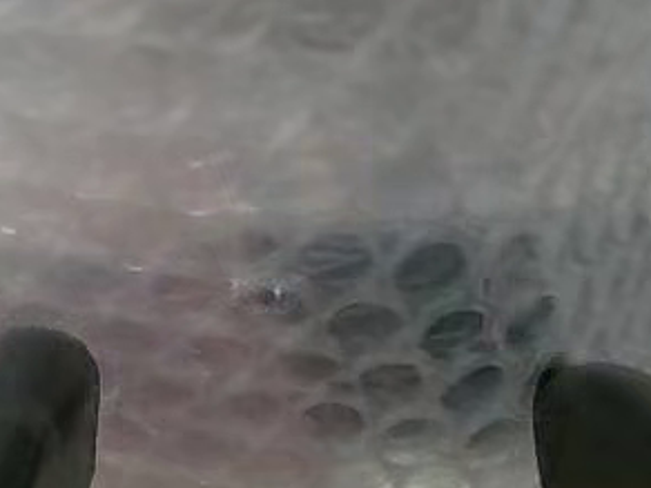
### Estimate the camera's range to the spot at 498,346.
122 millimetres

### At what distance from the camera does the spot at 498,96 appear?
103 millimetres

### The spot at 623,411 and the spot at 627,94: which one is nearer to the camera?
the spot at 623,411

### Checking: how far is the spot at 110,74 from my camera right now?
91 millimetres

### Does the camera see the spot at 197,36 from a shorter distance than the spot at 360,420? (Y/N)
Y

